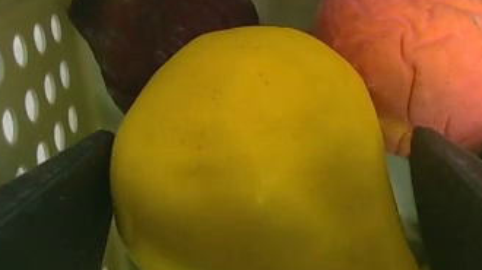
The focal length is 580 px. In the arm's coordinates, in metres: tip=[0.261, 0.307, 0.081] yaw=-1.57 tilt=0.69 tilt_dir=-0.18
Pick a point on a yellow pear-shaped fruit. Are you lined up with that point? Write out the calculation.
Yellow pear-shaped fruit: pixel (257, 209)
Spot straight below the gripper: (262, 141)
Offset right in the image ≈ -0.005 m
Offset up in the image ≈ -0.002 m
Image right, in the arm's axes = (cos(yaw), sin(yaw)) = (cos(-1.57), sin(-1.57)) = (0.001, -1.000)
Image up, in the arm's axes = (-sin(yaw), cos(yaw)) = (1.000, 0.001)
Move = offset right × image right + offset up × image up = -0.005 × (0.001, -1.000) + (-0.002) × (1.000, 0.001) = (-0.002, 0.005) m
Goal = tip + move = (0.261, 0.307) + (-0.002, 0.005) = (0.259, 0.312) m
Length of the move = √((-0.002)² + 0.005²) = 0.005 m
Lined up (within 0.02 m)? 0.005 < 0.02, so yes
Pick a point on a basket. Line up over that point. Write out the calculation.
Basket: pixel (21, 76)
Spot straight below the gripper: (262, 141)
Offset right in the image ≈ -0.060 m
Offset up in the image ≈ 0.018 m
Image right, in the arm's axes = (cos(yaw), sin(yaw)) = (cos(-1.57), sin(-1.57)) = (0.001, -1.000)
Image up, in the arm's axes = (-sin(yaw), cos(yaw)) = (1.000, 0.001)
Move = offset right × image right + offset up × image up = -0.060 × (0.001, -1.000) + 0.018 × (1.000, 0.001) = (0.018, 0.060) m
Goal = tip + move = (0.261, 0.307) + (0.018, 0.060) = (0.279, 0.367) m
Length of the move = √(0.018² + 0.060²) = 0.063 m
Lined up before the move (within 0.02 m)? 0.063 ≥ 0.02, so no
